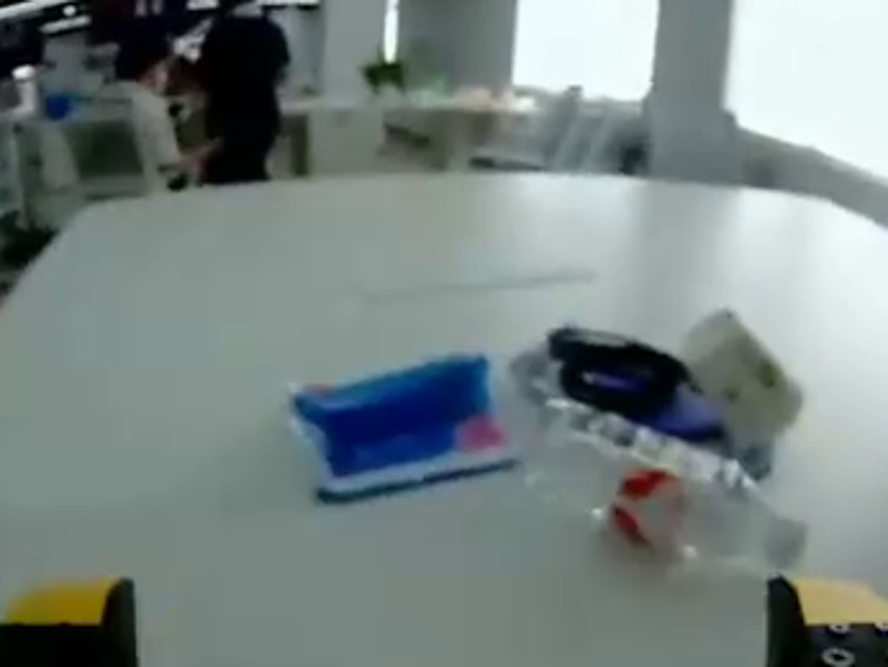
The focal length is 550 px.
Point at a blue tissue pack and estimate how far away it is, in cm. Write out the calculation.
Position in the image: (414, 427)
Edge pixels: (313, 448), (491, 409)
Span in pixels = √((491 − 313)² + (448 − 409)²) = 182 px
Actual span ≈ 11.9 cm
Depth = focal length × actual span / span in pixels = 550 × 11.9 / 182 = 36.0 cm
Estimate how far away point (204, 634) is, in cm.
21.3
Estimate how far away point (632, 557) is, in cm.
27.5
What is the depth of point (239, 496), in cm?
29.7
